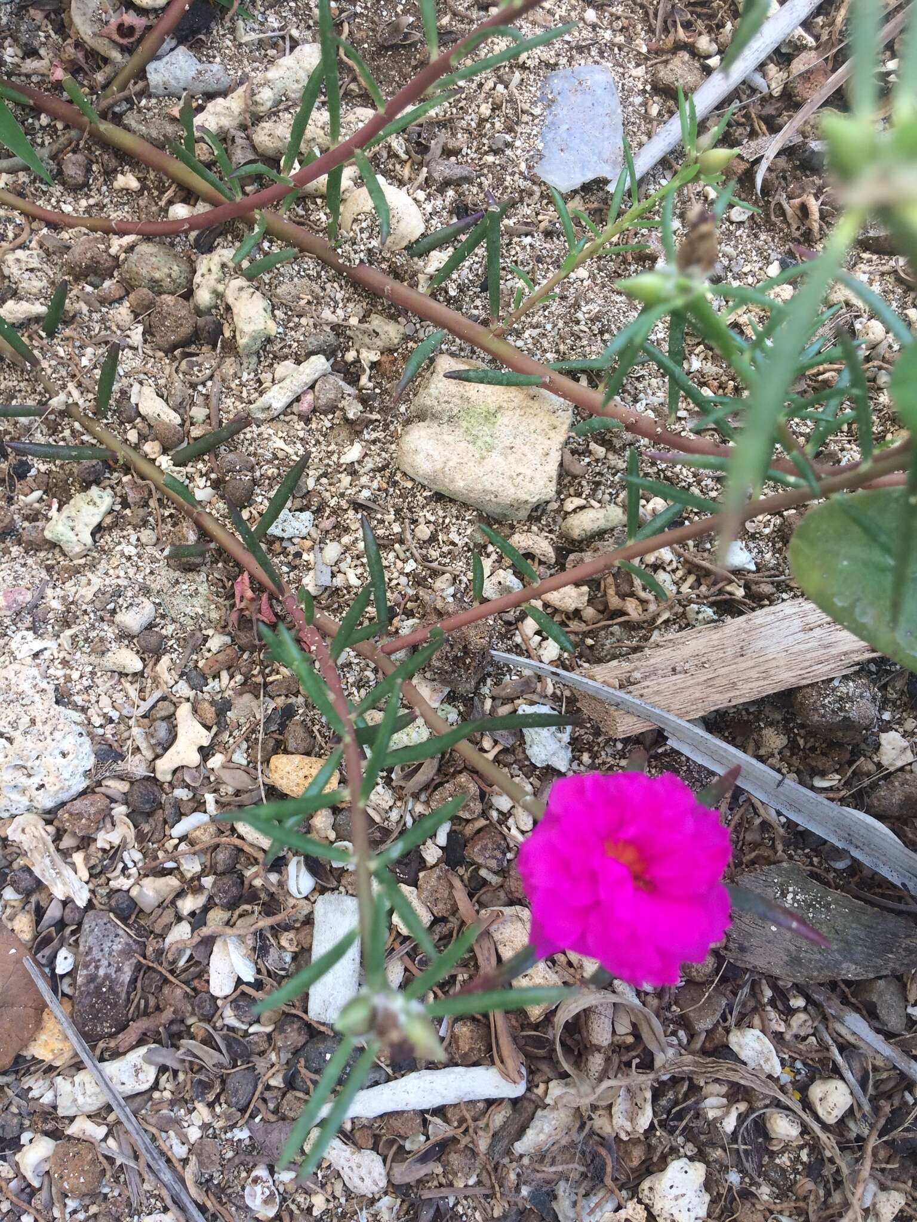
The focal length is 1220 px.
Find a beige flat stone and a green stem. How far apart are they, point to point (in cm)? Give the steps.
Beige flat stone: at (296, 774), depth ≈ 22.5 cm
Green stem: at (596, 248), depth ≈ 21.5 cm
Difference across the image ≈ 10.9 cm
Depth difference = 22.5 − 21.5 = 1.0 cm
Total distance = √(difference across the image² + depth difference²) = √(10.9² + 1.0²) = 10.9 cm
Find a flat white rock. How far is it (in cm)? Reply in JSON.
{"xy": [433, 1090], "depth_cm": 21.4}
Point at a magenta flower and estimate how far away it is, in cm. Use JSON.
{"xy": [626, 875], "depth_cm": 16.9}
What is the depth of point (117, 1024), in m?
0.218
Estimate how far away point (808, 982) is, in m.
0.222
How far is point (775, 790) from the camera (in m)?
0.227
